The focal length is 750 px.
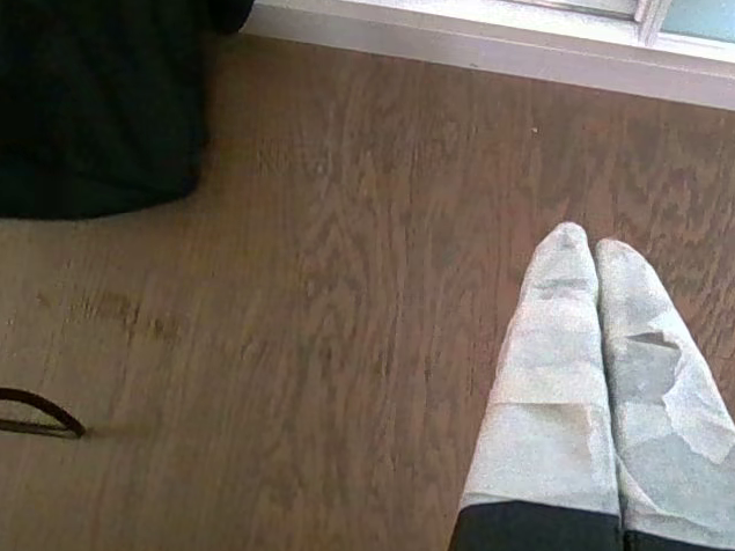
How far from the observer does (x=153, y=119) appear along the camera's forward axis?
2.006 feet

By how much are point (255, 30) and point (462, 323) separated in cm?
29.7

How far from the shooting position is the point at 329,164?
630mm

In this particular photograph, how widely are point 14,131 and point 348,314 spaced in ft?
0.903

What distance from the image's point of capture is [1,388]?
637 millimetres

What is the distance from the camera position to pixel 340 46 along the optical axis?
2.101 feet

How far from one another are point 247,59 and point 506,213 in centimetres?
25.1

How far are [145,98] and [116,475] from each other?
0.285 metres

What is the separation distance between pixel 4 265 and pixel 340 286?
266 millimetres

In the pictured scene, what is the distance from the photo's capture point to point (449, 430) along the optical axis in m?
0.577

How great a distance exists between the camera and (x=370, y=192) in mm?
620

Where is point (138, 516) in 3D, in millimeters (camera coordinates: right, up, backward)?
(-168, -183, -602)

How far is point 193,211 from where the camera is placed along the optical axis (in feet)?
2.102

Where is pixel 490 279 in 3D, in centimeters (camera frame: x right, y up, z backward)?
(9.9, -0.3, -59.3)

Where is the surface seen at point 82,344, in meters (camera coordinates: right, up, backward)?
(-0.216, -0.054, -0.634)

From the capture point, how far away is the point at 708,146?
58.9cm

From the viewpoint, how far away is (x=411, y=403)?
58.5 centimetres

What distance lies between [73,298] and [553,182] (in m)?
0.393
